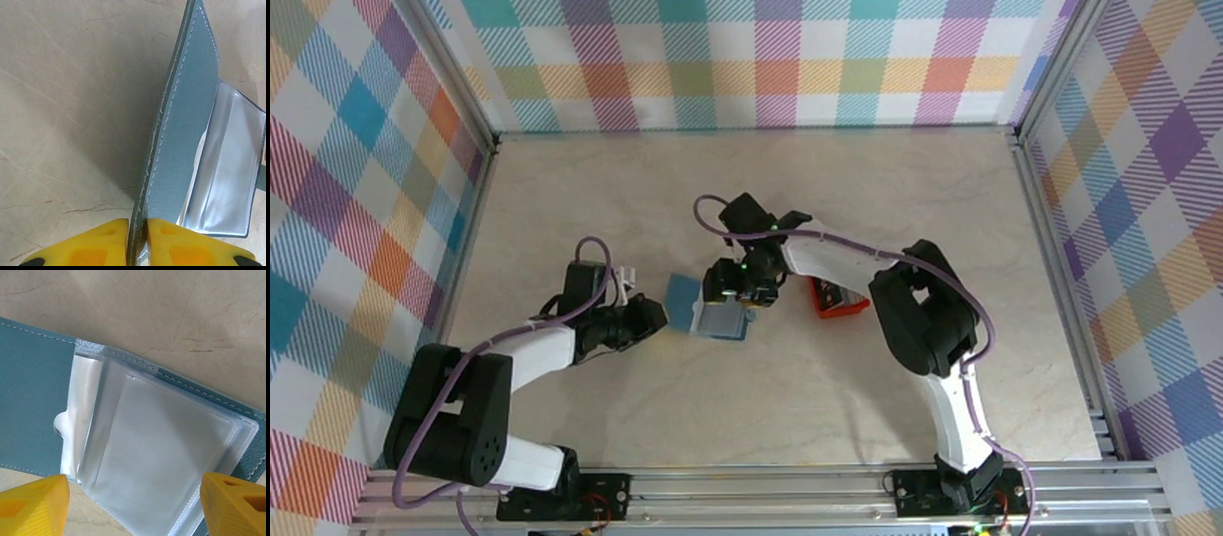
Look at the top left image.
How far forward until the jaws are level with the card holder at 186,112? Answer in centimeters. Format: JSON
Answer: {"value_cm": 3.5}
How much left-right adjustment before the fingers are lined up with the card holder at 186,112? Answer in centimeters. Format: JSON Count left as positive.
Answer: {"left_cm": -2.2}
